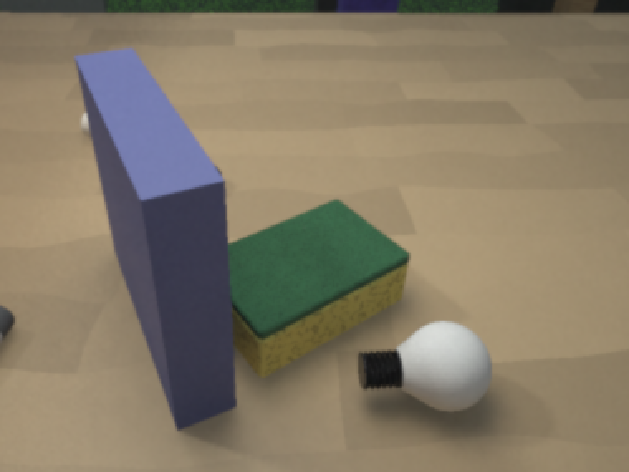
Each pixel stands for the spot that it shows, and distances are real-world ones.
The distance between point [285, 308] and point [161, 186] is 0.105 m.
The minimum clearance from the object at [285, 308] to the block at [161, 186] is 0.006 m.
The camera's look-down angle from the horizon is 39 deg.
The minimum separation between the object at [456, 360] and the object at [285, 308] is 0.026 m.
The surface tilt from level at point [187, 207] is 90 deg.
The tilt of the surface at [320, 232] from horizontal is 0 deg.
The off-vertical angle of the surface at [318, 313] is 2 deg.
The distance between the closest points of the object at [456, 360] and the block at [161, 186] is 0.056 m.
